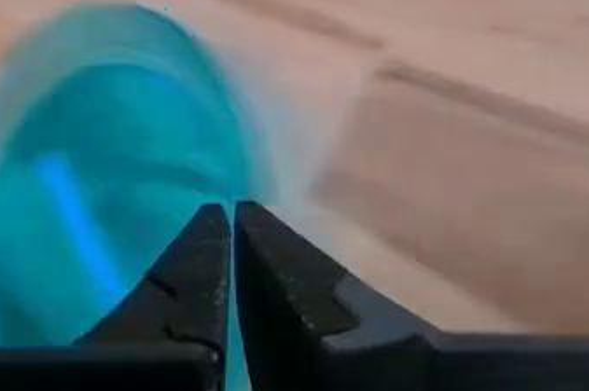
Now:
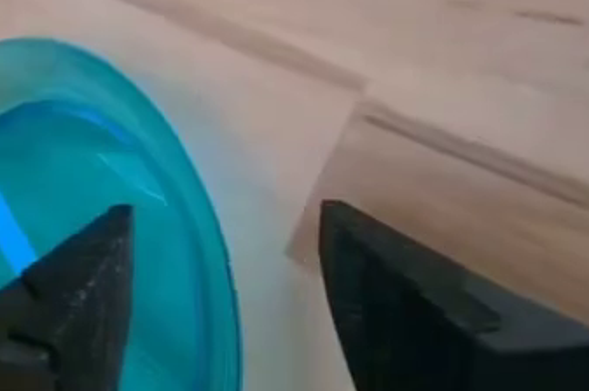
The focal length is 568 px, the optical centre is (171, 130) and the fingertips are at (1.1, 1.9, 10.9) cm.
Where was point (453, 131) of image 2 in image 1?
[461, 80]
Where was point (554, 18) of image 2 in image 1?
out of view
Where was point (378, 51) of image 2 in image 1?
[399, 16]
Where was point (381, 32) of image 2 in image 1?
[403, 0]
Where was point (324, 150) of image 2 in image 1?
[348, 101]
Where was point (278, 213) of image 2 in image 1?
[308, 157]
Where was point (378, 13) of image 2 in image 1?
out of view
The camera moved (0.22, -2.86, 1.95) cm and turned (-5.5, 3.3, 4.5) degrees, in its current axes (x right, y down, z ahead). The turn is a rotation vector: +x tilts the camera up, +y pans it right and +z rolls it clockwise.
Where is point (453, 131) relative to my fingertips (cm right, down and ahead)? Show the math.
Match in image 1: (461, 80)
Lens distortion: small
Corrected for the turn = (461, 80) rotated by (5.5, -3.3, -4.5) degrees = (418, 5)
Parallax in y = 5 − 131 = -126 px
Pixels from centre = 5 − 130 = -125 px
Depth = (focal length × move down − pixels from centre × move ahead) / parallax = (568 × (-2.86) − (-125) × 1.95) / (-126) = (-1624.48 − (-243.75)) / (-126) = -1380.73 / (-126) = 11.0 cm
Right of the camera = (x − centre x) × depth / focal length = (453 − 171) × 11.0 / 568 = 5.5 cm
Down from the camera = (y − centre y) × depth / focal length = (131 − 130) × 11.0 / 568 = 0.0 cm
Offset = (right, down, depth) − fingertips = (5.5, 0.0, 11.0) − (1.1, 1.9, 10.9) = (4.4, -1.9, 0.1) cm
Between the fingers? maybe
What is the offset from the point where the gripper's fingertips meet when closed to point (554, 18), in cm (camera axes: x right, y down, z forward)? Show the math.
Match in image 1: out of view, so can't triangulate
Estimated depth ≈ 10.0 cm
Right of the camera = (x − centre x) × depth / focal length = (554 − 171) × 10.0 / 568 = 6.7 cm
Down from the camera = (y − centre y) × depth / focal length = (18 − 130) × 10.0 / 568 = -2.0 cm
Offset = (right, down, depth) − fingertips = (6.7, -2.0, 10.0) − (1.1, 1.9, 10.9) = (5.6, -3.9, -0.9) cm
Between the fingers? no
